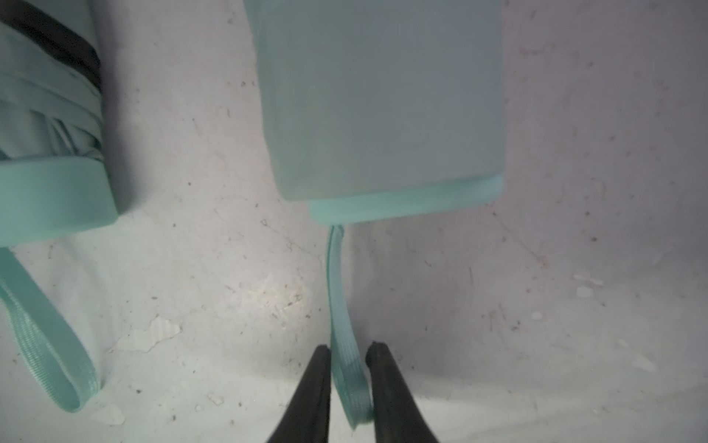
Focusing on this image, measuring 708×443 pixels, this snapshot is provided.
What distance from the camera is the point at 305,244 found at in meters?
0.10

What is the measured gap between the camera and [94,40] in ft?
0.29

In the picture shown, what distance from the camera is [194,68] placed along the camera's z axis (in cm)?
9.4

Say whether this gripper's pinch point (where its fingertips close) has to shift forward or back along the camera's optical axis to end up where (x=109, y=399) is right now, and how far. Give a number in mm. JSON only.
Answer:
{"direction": "forward", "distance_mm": 23}

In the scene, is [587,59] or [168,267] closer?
[587,59]

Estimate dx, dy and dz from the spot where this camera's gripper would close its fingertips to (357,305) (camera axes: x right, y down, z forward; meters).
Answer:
(0.003, -0.018, 0.006)

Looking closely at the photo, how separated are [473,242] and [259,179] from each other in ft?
0.28

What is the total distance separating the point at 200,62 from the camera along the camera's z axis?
9.3 centimetres

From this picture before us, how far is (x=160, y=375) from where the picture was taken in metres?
0.11

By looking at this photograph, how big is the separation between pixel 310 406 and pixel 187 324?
0.07 m

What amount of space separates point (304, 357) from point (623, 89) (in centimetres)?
15.0

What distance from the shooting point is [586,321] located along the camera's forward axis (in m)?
0.10

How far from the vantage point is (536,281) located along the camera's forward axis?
0.10 metres

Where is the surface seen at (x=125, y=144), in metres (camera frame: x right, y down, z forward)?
(-0.090, -0.028, 0.099)

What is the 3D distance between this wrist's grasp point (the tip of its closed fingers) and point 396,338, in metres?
0.02

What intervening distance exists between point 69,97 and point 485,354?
0.568 feet

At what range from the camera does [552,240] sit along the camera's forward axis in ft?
0.30

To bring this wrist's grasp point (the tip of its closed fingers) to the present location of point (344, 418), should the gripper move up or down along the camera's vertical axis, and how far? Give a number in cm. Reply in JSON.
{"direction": "down", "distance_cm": 3.2}

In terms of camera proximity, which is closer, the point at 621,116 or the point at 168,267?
the point at 621,116

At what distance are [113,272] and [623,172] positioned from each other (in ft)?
0.67

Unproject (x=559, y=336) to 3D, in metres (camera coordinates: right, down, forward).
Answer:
(0.082, 0.043, 0.097)

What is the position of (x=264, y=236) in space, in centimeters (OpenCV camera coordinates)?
(-3.4, 0.7, 10.0)

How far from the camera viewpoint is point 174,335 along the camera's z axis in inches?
4.34

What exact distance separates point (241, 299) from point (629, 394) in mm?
159
